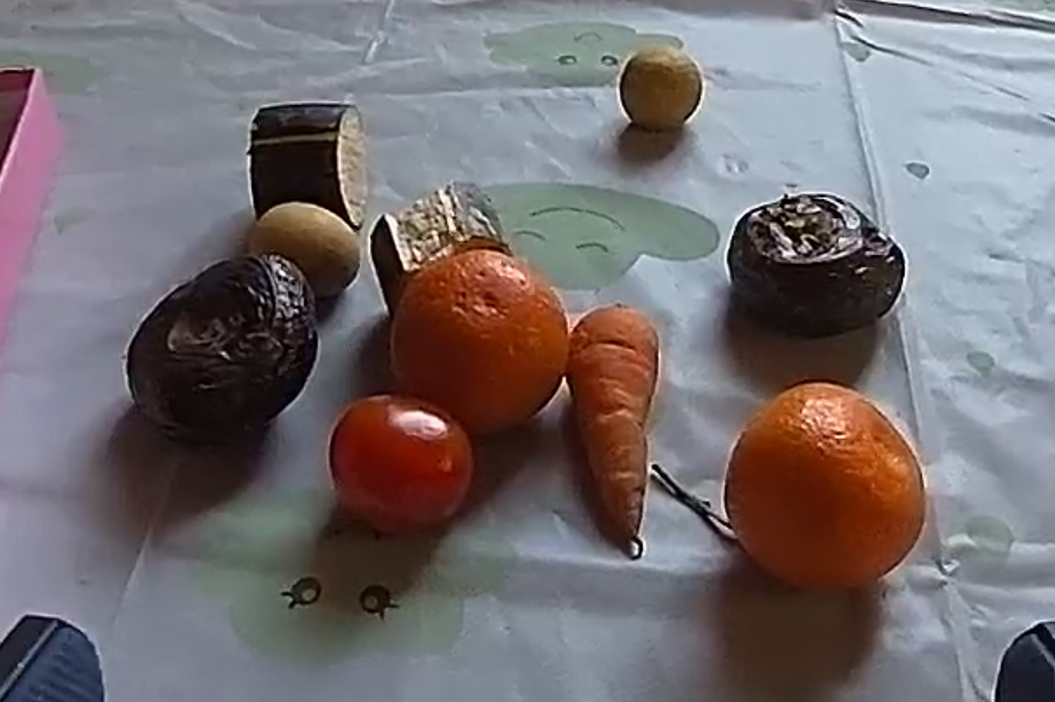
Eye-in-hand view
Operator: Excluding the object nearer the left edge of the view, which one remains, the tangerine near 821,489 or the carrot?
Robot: The tangerine
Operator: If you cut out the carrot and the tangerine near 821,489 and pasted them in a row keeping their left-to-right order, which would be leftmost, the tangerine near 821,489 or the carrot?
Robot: The carrot
